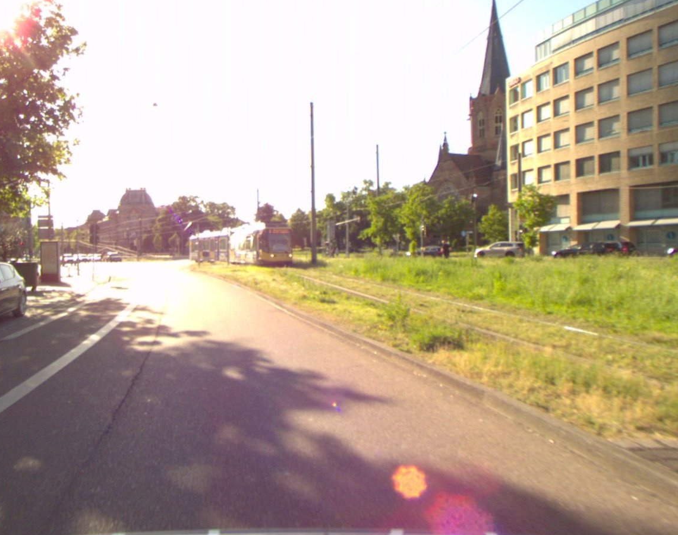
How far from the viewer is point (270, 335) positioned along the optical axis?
988 centimetres

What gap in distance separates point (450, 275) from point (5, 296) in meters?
15.8

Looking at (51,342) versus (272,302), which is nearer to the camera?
(51,342)

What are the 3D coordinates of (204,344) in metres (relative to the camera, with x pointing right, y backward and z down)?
(-2.43, -9.15, 1.35)

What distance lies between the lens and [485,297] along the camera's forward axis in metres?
15.3

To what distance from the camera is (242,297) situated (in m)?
17.4

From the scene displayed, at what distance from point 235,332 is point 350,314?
256 cm

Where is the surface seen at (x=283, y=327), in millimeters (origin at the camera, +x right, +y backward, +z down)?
(-1238, -10784, 1192)

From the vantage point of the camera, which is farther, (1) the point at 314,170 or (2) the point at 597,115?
(2) the point at 597,115

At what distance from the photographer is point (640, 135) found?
5820 centimetres

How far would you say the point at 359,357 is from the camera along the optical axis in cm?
801

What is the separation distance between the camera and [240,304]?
603 inches

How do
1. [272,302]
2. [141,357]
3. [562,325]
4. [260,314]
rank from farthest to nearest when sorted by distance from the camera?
[272,302] → [260,314] → [562,325] → [141,357]

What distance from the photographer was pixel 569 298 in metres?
13.4

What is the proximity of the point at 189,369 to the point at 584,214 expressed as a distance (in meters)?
63.0

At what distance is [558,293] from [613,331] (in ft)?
10.8

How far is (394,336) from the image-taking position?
9.05m

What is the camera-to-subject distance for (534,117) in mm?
69904

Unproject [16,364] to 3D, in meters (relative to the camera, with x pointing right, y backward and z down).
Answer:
(-5.02, -7.50, 1.52)

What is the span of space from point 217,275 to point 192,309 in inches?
606

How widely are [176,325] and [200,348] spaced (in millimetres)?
3002

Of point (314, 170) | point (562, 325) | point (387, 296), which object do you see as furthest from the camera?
point (314, 170)

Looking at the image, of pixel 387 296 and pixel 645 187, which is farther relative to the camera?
pixel 645 187
